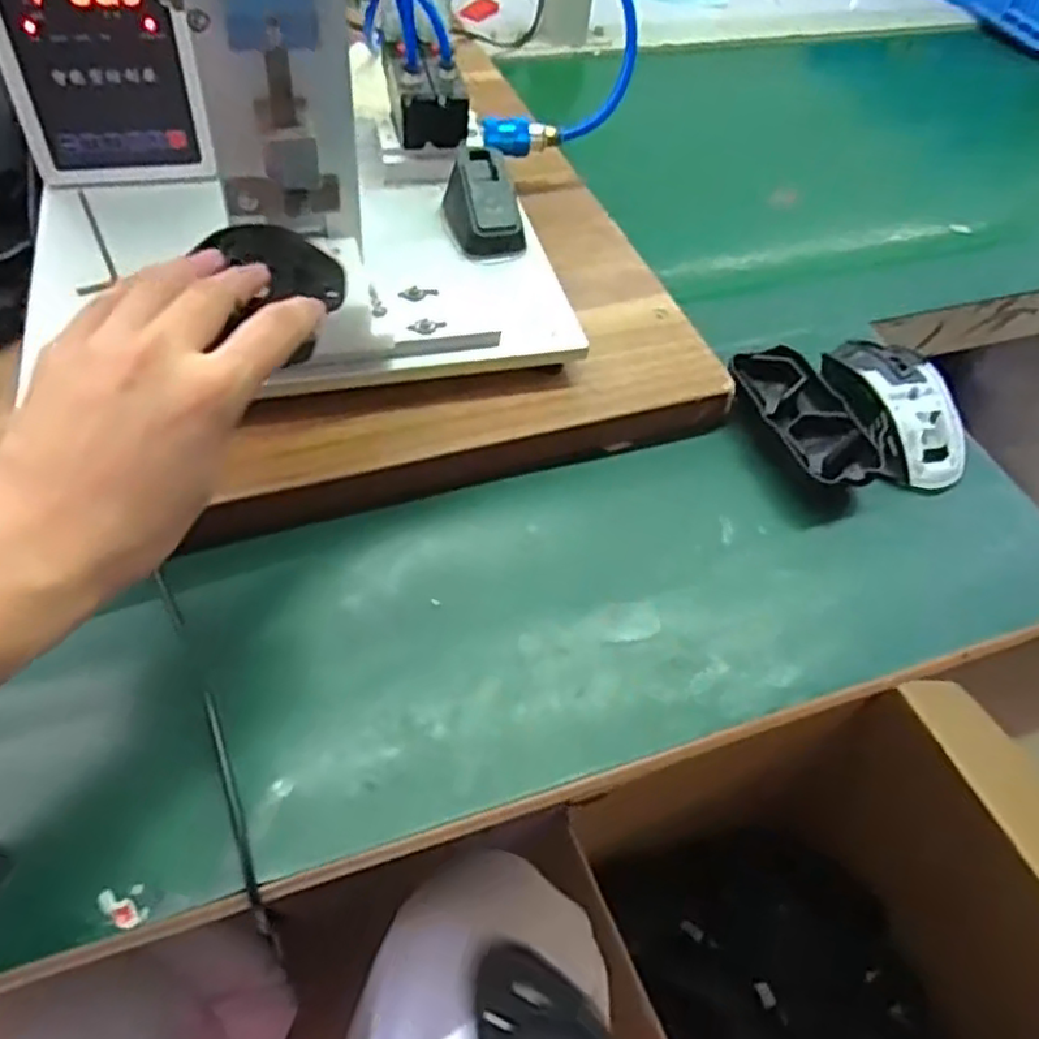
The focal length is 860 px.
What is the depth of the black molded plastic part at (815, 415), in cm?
52.4
